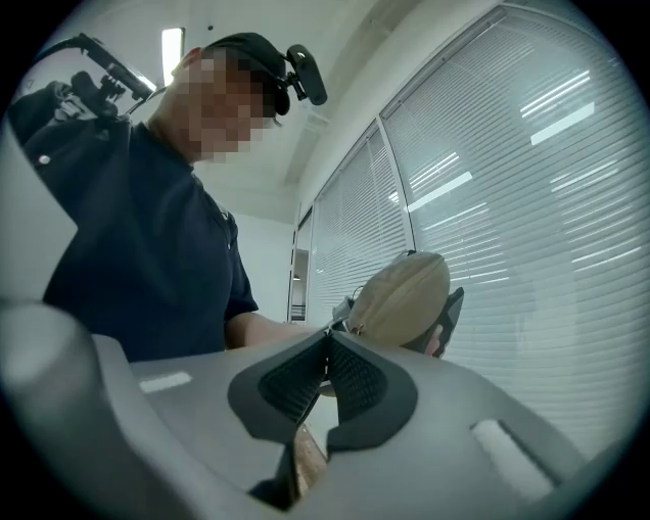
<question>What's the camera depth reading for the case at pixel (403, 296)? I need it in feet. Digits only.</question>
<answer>0.4</answer>
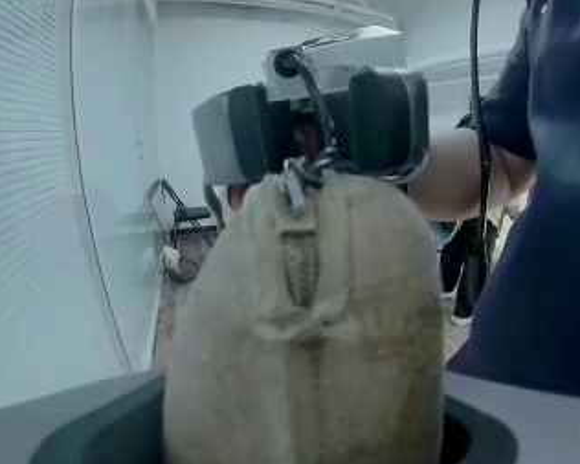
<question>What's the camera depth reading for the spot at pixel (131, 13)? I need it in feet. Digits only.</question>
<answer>4.5</answer>
